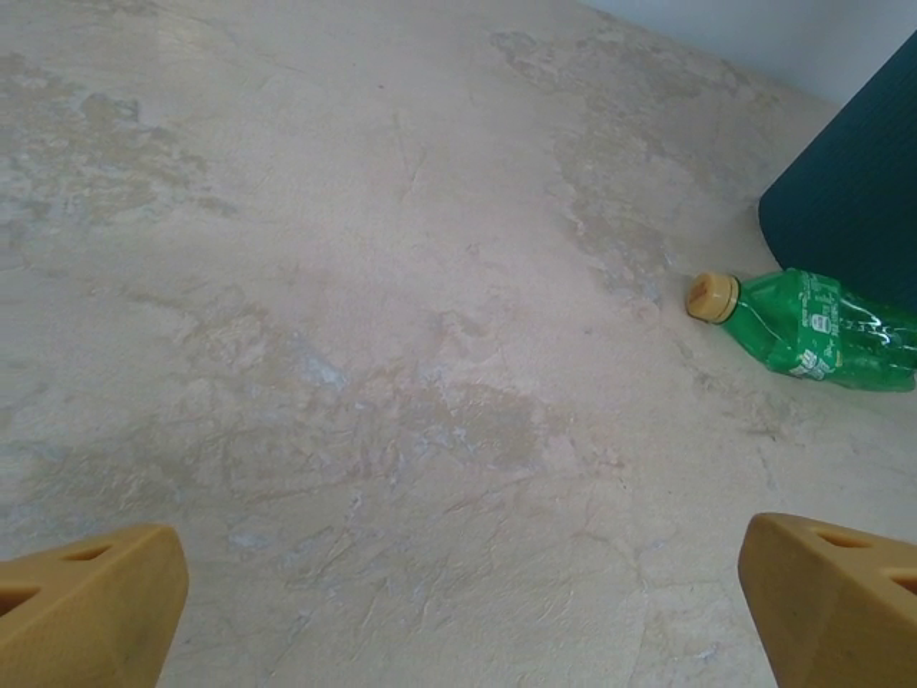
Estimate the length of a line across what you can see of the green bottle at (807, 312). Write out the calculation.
Physical span ≈ 6.7 cm
Opposite edges: (793, 374), (816, 275)
Span in pixels = √((816 - 793)² + (374 - 275)²) = 102 px
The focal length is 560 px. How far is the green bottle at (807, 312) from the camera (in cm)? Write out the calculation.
Depth = focal length · physical span / span in pixels = 560 · 6.7 / 102 = 36.8 cm
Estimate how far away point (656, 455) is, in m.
0.290
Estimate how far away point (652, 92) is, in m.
0.532
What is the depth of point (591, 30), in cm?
55.8
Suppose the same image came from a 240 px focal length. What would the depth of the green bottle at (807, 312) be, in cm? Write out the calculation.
Depth = focal length · physical span / span in pixels = 240 · 6.7 / 102 = 15.8 cm
